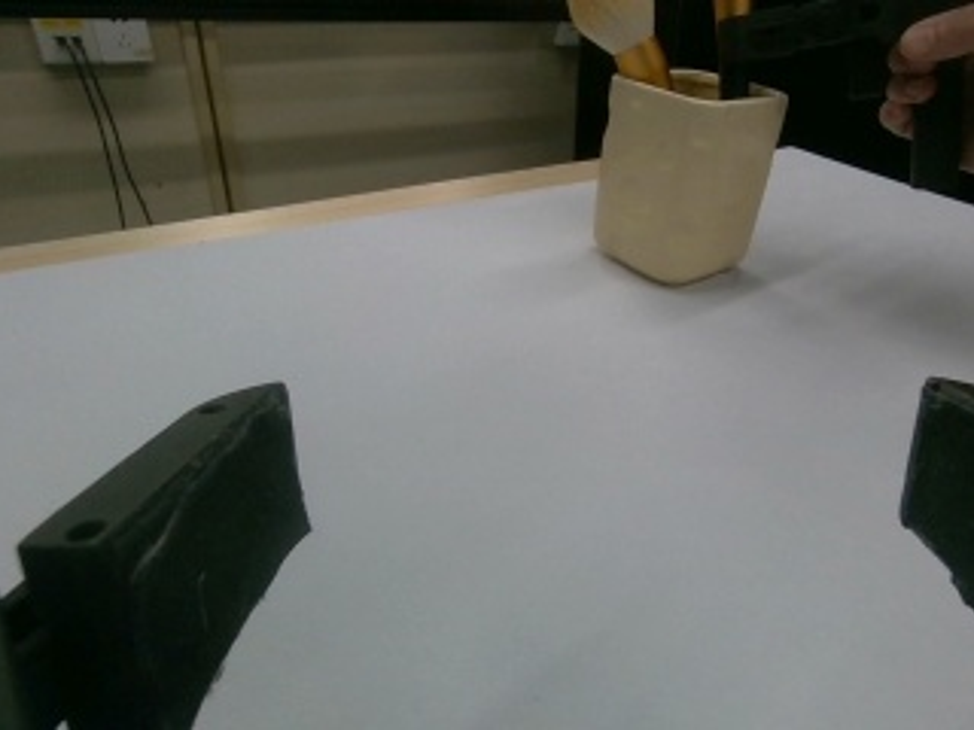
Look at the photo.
- Jaw opening for the cream cup near 683,180? In m, please.
- 0.100 metres
- How far does the camera sit from the cream cup near 683,180? In m, please.
- 0.360 metres
